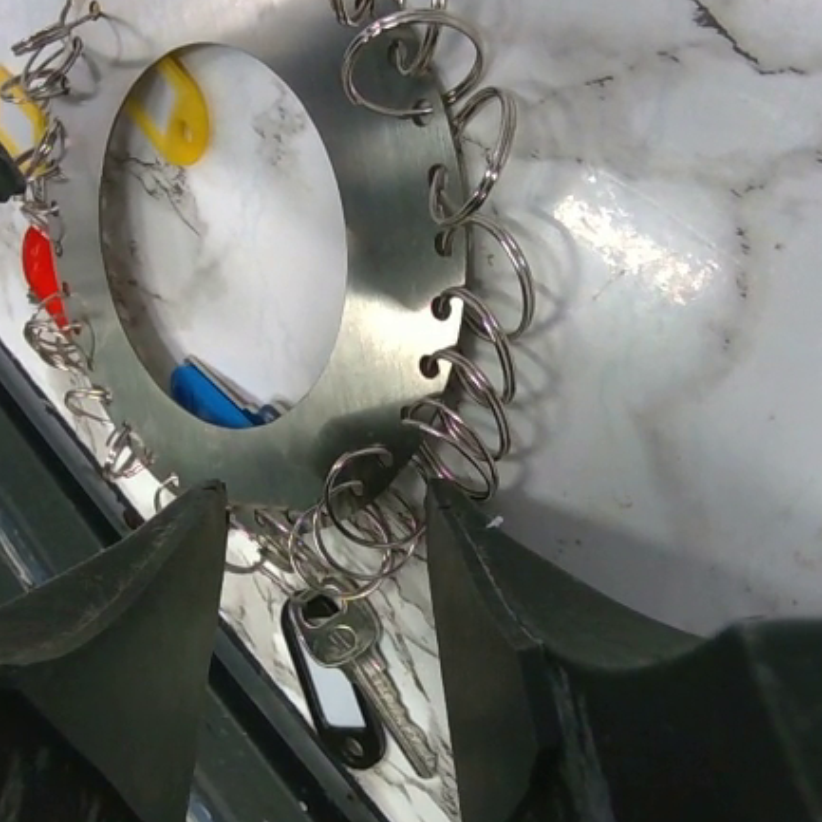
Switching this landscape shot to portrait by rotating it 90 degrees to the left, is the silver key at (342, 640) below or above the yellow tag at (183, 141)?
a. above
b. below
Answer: a
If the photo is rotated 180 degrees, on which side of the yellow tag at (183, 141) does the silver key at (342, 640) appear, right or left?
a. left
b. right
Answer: a
